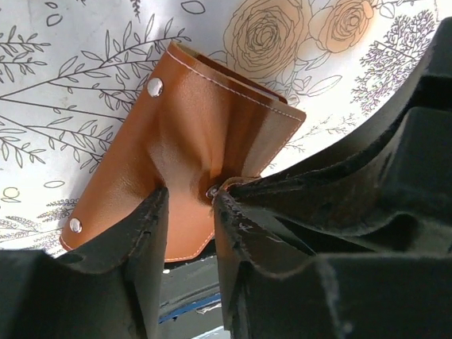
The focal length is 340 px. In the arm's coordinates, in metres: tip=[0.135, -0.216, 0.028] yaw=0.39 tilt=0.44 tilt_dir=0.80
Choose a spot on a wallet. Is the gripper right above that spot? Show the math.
Wallet: pixel (208, 128)
Going straight down, the gripper lands at: (185, 187)
Gap right in the image ≈ 0.010 m
Gap up in the image ≈ 0.032 m
Image right, in the arm's axes = (cos(yaw), sin(yaw)) = (cos(0.39), sin(0.39)) = (0.925, 0.380)
Image up, in the arm's axes = (-sin(yaw), cos(yaw)) = (-0.380, 0.925)
Move = gap right * image right + gap up * image up = 0.010 * (0.925, 0.380) + 0.032 * (-0.380, 0.925) = (-0.003, 0.033) m
New position = tip + move = (0.135, -0.216) + (-0.003, 0.033) = (0.132, -0.183) m
Distance to move = sqrt((-0.003)^2 + 0.033^2) = 0.033 m
Lined up (within 0.02 m)? 0.033 >= 0.02, so no
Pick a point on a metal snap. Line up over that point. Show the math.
Metal snap: pixel (154, 85)
Going straight down, the gripper lands at: (185, 187)
Gap right in the image ≈ -0.009 m
Gap up in the image ≈ 0.050 m
Image right, in the arm's axes = (cos(yaw), sin(yaw)) = (cos(0.39), sin(0.39)) = (0.925, 0.380)
Image up, in the arm's axes = (-sin(yaw), cos(yaw)) = (-0.380, 0.925)
Move = gap right * image right + gap up * image up = -0.009 * (0.925, 0.380) + 0.050 * (-0.380, 0.925) = (-0.027, 0.043) m
New position = tip + move = (0.135, -0.216) + (-0.027, 0.043) = (0.108, -0.173) m
Distance to move = sqrt((-0.027)^2 + 0.043^2) = 0.051 m
Already lined up (within 0.02 m)? 0.051 >= 0.02, so no
